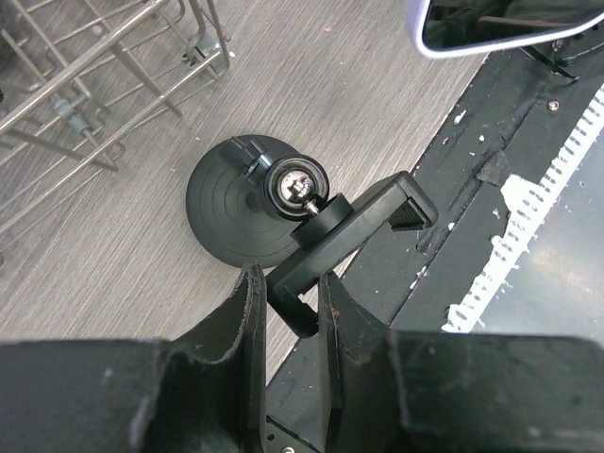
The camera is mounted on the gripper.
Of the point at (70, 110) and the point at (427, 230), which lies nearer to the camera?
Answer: The point at (70, 110)
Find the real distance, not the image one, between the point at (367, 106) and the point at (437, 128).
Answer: 68 mm
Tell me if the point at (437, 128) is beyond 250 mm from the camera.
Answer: Yep
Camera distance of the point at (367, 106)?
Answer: 333 mm
